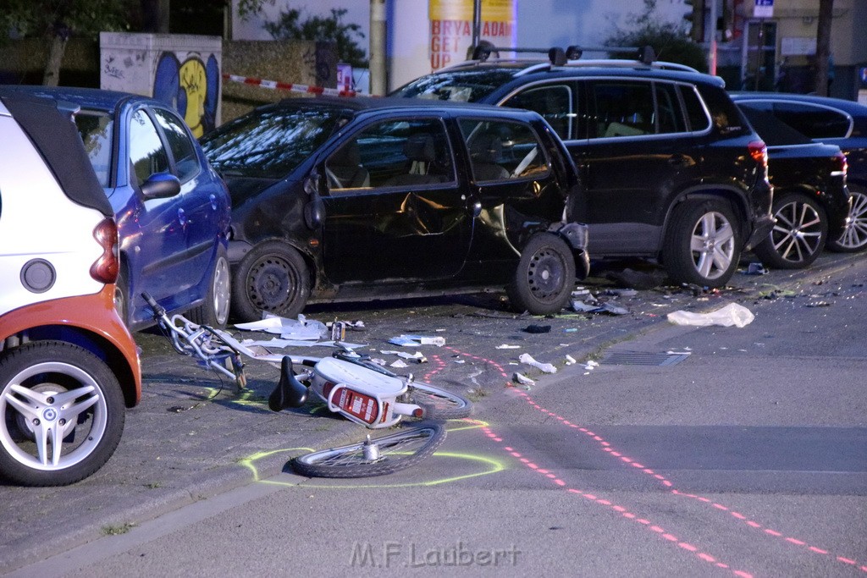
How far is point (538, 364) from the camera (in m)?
17.187
